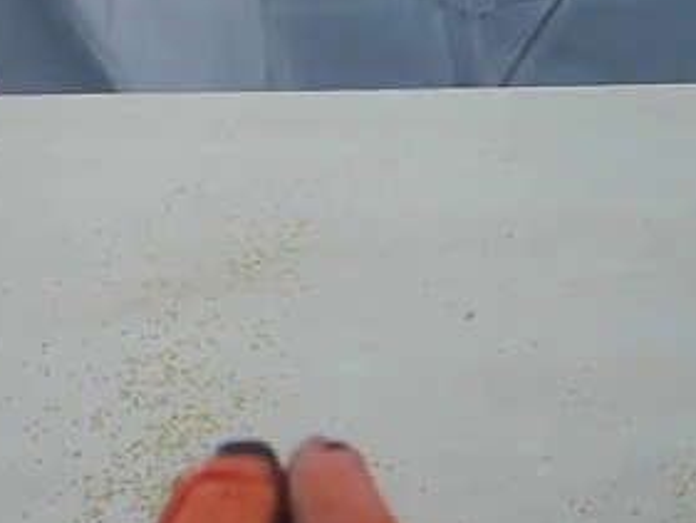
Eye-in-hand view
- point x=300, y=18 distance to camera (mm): 845
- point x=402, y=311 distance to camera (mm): 517
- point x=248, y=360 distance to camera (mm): 487
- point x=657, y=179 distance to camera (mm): 615
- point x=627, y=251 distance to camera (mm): 555
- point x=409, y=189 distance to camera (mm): 610
